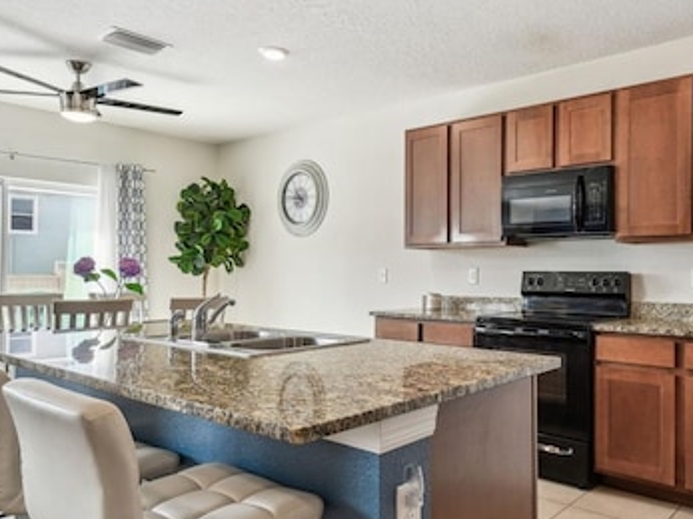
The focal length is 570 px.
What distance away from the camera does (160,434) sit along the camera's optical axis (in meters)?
2.02

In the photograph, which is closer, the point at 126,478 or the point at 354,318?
the point at 126,478

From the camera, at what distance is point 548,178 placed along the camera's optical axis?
334 cm

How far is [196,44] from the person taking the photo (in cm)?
377

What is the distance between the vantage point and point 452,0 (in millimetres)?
2917

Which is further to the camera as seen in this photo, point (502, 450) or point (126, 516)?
point (502, 450)

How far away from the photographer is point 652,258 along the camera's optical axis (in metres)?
3.20

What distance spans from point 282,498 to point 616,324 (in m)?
2.29

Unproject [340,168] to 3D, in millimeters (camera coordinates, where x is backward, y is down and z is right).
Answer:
(-5334, -821, -9)

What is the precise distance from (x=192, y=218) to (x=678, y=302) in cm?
461

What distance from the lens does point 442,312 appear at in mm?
4247

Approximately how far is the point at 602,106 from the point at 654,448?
6.29ft

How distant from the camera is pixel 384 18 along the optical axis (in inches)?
126

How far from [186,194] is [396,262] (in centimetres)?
252

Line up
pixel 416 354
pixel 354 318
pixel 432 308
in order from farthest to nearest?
1. pixel 354 318
2. pixel 432 308
3. pixel 416 354

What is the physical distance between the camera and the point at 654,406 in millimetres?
2641

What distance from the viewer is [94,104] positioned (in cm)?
391

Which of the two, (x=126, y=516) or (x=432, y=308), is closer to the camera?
(x=126, y=516)

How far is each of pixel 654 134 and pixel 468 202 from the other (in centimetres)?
129

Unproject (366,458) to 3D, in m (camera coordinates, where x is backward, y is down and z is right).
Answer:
(-1.23, 0.43, 0.05)

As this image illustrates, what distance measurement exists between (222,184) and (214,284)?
114cm

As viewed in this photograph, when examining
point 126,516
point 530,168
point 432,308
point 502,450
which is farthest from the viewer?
point 432,308

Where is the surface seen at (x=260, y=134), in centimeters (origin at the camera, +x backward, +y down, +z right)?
(-617, -127, -82)
